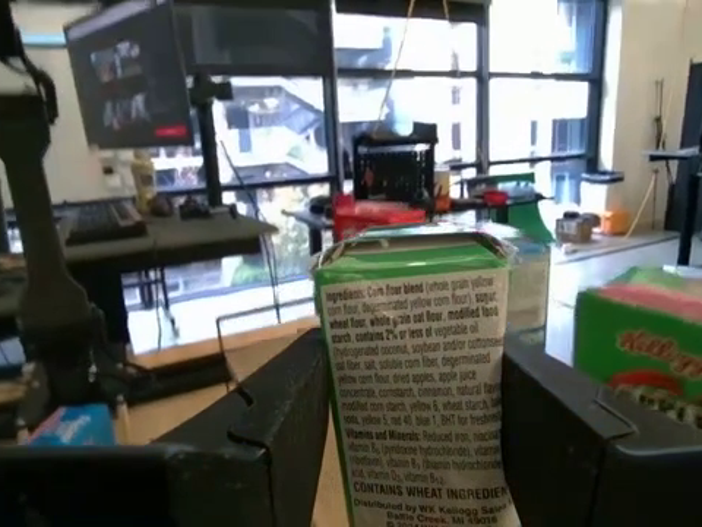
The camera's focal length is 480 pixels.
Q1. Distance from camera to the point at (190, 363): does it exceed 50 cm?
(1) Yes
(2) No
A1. 1

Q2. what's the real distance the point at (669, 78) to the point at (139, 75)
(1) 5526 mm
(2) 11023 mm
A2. 1

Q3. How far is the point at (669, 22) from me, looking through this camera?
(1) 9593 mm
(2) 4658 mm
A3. 2

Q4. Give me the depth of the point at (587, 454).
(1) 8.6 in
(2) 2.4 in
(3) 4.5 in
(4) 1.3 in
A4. 2

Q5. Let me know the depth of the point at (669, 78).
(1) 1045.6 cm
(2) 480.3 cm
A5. 2

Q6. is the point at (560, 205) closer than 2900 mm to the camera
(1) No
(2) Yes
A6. 1

